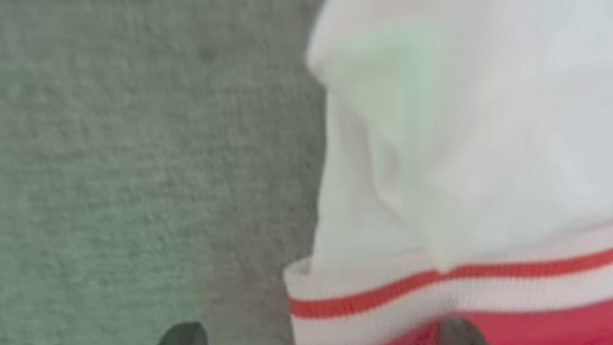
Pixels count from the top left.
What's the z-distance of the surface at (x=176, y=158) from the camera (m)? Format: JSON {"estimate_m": 0.108}
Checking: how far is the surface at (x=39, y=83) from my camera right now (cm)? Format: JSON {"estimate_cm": 10.3}
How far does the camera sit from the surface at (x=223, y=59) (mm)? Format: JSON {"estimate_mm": 105}
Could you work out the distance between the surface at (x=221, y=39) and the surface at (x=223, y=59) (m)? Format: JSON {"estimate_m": 0.003}
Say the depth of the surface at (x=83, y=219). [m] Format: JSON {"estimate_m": 0.110}
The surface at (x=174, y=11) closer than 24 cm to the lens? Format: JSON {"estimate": true}
